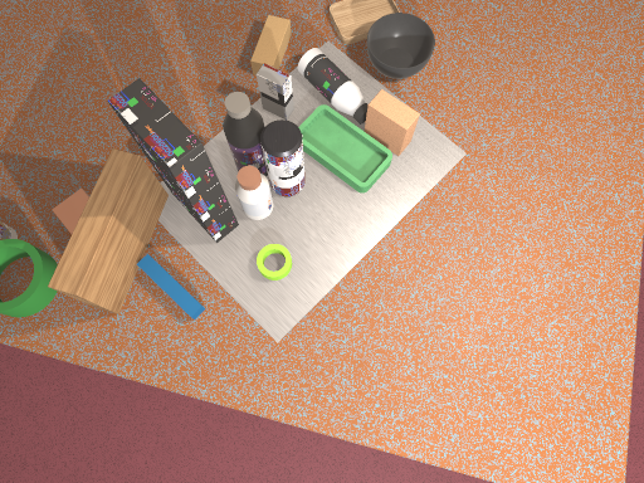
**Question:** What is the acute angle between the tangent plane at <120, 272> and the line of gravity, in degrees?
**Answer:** 0°

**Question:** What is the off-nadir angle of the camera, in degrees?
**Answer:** 18°

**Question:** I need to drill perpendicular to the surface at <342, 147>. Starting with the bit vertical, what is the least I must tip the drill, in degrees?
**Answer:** 0°

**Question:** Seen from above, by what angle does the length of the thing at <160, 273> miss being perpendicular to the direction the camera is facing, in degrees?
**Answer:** 42°

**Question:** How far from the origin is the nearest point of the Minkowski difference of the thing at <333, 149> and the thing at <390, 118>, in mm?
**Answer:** 9 mm

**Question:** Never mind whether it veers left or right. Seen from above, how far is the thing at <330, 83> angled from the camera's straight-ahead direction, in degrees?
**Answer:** 41°

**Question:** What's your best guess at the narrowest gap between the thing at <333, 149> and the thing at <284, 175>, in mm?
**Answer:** 27 mm

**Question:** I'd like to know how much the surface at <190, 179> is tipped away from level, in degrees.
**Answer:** 90°

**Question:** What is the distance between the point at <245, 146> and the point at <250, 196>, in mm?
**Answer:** 66 mm

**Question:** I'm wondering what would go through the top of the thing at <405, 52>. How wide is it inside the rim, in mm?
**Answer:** 101 mm

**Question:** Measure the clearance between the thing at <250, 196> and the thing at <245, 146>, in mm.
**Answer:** 17 mm

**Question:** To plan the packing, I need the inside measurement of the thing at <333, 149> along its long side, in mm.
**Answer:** 126 mm

